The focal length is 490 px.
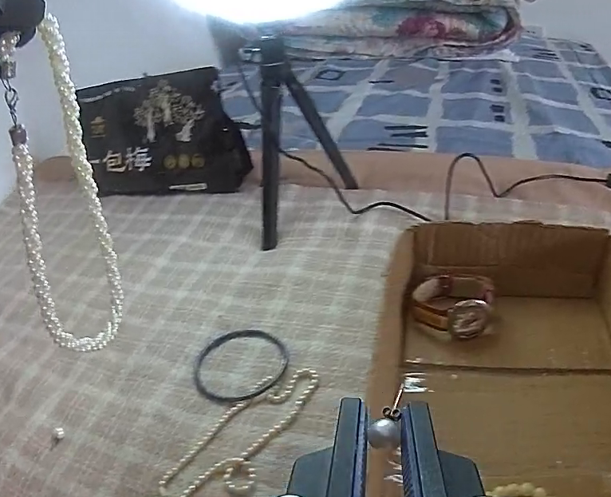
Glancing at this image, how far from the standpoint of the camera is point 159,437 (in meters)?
0.302

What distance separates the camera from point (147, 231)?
533 millimetres

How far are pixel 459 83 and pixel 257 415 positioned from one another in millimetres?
817

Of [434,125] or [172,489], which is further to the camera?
[434,125]

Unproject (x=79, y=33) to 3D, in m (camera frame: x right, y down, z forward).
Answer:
(-0.427, -0.397, 0.778)

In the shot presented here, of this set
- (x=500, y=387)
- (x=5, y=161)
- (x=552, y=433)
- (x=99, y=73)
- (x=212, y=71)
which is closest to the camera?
(x=552, y=433)

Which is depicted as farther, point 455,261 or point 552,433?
point 455,261

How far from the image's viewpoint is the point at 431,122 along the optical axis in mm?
748

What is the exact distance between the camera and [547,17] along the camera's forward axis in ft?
4.318

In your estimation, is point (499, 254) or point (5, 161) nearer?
point (499, 254)

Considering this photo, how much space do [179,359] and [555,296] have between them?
296 mm

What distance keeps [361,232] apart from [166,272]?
0.628ft

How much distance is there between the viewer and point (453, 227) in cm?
35.0

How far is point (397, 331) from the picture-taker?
1.023ft

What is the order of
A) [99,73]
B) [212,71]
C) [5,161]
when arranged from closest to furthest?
[212,71]
[5,161]
[99,73]

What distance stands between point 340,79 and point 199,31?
1.403 feet

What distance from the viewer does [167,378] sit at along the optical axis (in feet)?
1.136

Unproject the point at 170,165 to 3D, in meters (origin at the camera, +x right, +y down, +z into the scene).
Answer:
(-0.165, -0.100, 0.575)

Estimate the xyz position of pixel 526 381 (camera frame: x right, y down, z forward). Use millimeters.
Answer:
(143, 86, 289)

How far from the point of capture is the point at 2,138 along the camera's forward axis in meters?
0.662

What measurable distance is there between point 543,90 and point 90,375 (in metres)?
0.908

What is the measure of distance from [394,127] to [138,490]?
2.041 ft

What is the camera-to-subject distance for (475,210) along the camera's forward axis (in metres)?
0.474
